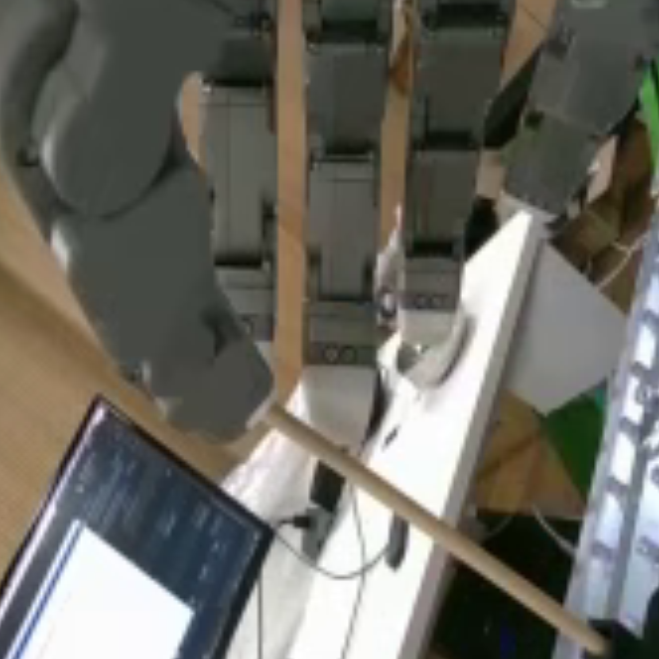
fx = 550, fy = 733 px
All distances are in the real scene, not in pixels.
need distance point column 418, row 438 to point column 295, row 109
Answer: 269.0cm.
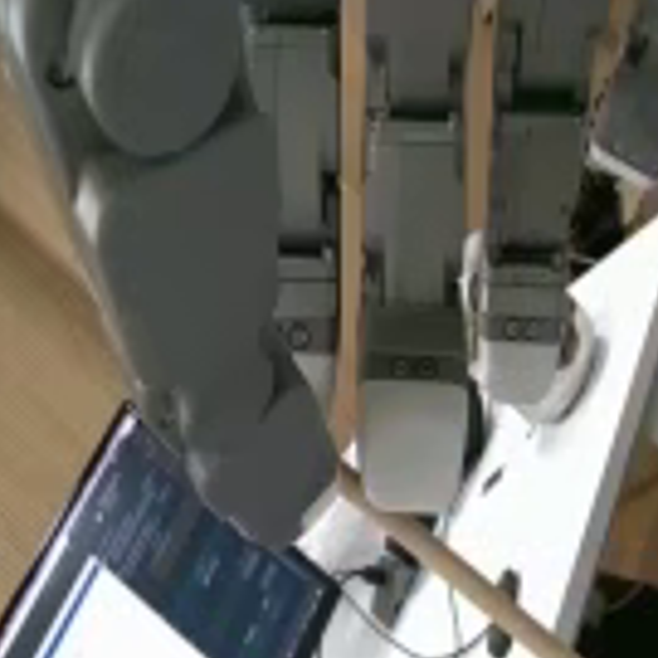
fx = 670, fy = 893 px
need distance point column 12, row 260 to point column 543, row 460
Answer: 232.3cm.
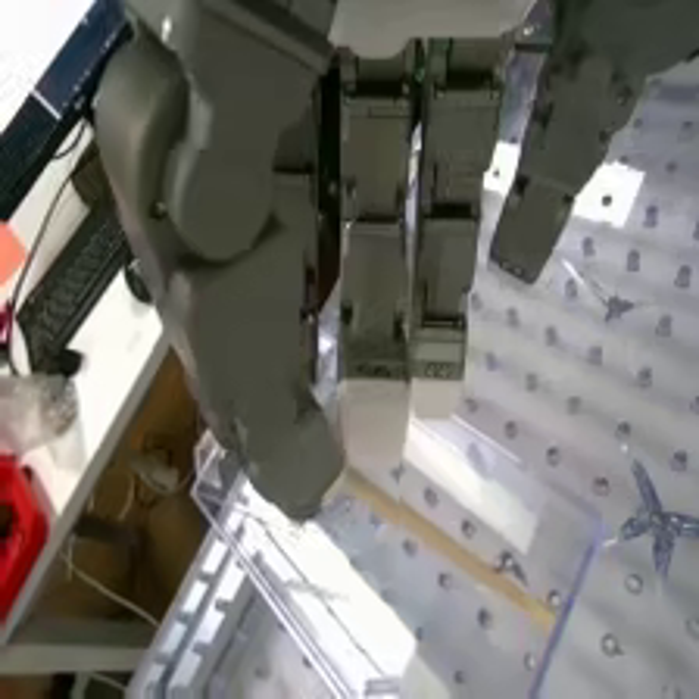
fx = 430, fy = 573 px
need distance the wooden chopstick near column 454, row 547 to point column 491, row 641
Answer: 3.8cm.
